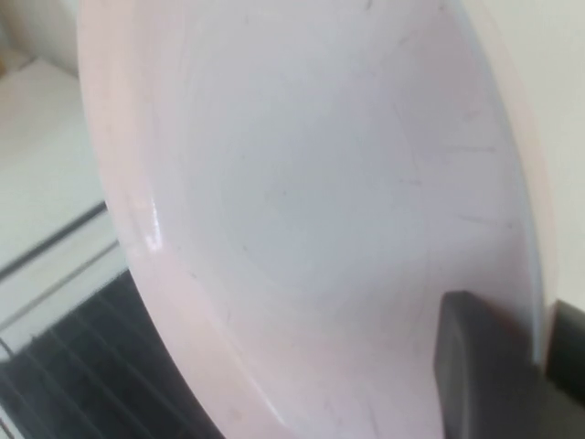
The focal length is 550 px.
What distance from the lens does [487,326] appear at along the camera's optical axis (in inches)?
3.76

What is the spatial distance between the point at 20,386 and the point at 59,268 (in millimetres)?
162

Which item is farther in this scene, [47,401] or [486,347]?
[47,401]

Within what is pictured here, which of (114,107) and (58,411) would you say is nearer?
(114,107)

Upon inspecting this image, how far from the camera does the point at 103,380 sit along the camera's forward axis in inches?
21.40

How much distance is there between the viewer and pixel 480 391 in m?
0.076

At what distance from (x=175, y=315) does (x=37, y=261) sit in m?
0.522

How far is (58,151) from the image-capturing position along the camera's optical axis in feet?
2.808

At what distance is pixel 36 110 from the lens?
3.114ft

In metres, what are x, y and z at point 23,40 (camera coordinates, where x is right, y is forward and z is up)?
(-0.520, 1.107, 0.369)

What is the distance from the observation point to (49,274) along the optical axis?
26.18 inches

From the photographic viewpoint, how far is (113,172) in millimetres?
221

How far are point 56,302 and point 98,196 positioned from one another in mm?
199

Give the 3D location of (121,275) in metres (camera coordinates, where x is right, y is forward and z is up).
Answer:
(-0.188, 0.634, -0.057)

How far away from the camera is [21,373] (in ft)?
1.833

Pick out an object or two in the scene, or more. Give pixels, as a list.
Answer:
- pale pink plate [302, 182]

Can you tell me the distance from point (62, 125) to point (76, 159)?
10.4 cm

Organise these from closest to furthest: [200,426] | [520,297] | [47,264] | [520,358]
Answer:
1. [520,358]
2. [520,297]
3. [200,426]
4. [47,264]
